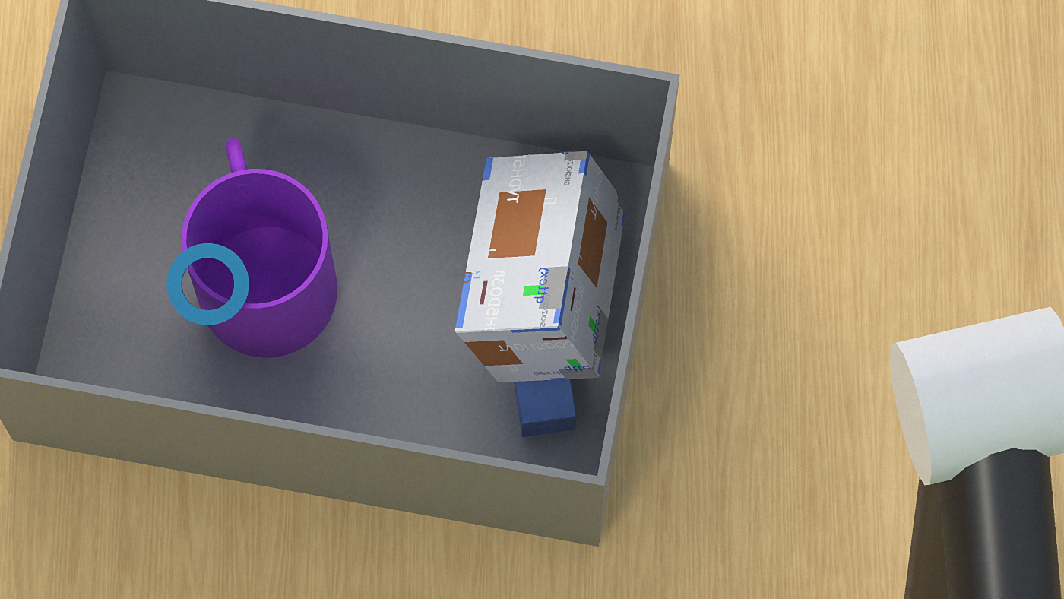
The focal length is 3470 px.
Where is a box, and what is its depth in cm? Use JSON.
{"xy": [541, 267], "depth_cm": 213.3}
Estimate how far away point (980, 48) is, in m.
2.29
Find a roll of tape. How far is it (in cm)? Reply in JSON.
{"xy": [188, 261], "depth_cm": 209.5}
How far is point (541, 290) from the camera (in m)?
2.12
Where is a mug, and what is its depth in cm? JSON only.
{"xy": [270, 254], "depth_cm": 224.1}
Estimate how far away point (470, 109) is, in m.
2.22
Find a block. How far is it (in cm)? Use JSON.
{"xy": [545, 407], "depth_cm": 218.1}
